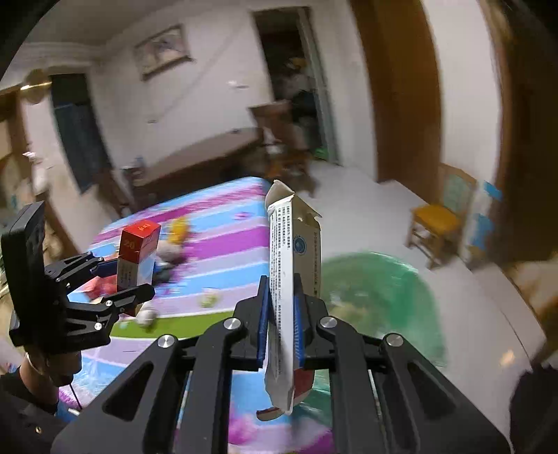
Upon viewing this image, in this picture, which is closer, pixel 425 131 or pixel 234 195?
pixel 234 195

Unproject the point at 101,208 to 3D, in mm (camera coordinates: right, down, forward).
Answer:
(-1721, -218, 1501)

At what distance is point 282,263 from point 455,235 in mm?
1341

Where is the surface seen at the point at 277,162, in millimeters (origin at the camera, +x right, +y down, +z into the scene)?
(-30, -563, 1693)

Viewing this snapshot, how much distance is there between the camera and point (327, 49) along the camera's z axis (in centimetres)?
161.9

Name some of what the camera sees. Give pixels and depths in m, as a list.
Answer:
- flattened white medicine box [291, 279]: 0.108 m
- small yellow wooden chair [435, 219]: 0.938 m

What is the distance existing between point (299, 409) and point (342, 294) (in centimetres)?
22.2

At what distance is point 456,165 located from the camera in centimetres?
85.3

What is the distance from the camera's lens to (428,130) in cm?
116.3

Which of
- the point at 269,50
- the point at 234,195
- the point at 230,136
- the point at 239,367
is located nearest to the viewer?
the point at 239,367

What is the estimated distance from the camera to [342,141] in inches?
88.63

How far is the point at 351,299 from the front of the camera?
0.360 meters

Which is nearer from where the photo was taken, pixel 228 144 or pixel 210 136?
pixel 228 144

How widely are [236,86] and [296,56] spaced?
65.42 inches

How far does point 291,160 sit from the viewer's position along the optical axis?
183.1cm

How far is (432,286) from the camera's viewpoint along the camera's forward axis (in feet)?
2.980

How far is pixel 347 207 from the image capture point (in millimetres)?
1702

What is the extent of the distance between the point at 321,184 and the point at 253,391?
6.843 ft
